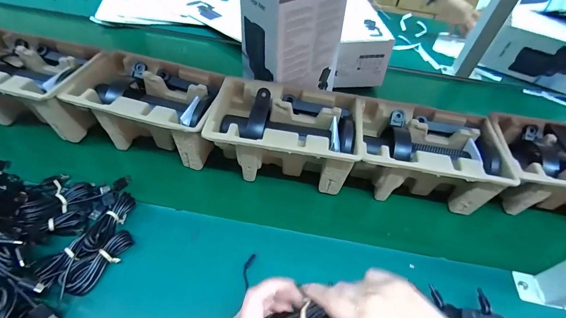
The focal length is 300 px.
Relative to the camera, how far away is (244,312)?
261 mm

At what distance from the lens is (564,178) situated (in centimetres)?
43.7

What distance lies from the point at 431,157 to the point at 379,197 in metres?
0.109

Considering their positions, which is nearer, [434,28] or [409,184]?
[409,184]

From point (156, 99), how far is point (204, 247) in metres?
0.273

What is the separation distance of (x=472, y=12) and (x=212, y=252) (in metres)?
0.883

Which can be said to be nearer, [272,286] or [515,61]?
[272,286]

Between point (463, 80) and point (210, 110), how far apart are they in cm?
66.7

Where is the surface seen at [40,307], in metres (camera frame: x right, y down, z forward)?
(-0.260, 0.159, 0.322)

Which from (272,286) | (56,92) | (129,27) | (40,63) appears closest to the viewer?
(272,286)

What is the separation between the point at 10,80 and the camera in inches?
17.51

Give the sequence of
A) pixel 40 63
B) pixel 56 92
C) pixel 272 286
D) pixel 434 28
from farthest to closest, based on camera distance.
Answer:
1. pixel 434 28
2. pixel 40 63
3. pixel 56 92
4. pixel 272 286

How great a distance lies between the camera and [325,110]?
48.0 cm

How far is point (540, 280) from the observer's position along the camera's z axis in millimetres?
413

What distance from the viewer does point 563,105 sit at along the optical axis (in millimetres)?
775

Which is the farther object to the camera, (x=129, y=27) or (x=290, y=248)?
(x=129, y=27)

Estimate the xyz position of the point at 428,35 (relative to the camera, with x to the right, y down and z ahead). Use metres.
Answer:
(0.437, -0.369, 0.904)

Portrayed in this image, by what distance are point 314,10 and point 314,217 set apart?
346 mm

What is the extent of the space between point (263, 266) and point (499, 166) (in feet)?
1.244

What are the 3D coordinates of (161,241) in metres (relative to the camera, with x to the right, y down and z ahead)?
(-0.166, 0.112, 0.410)

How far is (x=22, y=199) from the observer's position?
376 mm

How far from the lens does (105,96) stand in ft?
1.530

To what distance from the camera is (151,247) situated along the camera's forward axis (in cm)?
40.5
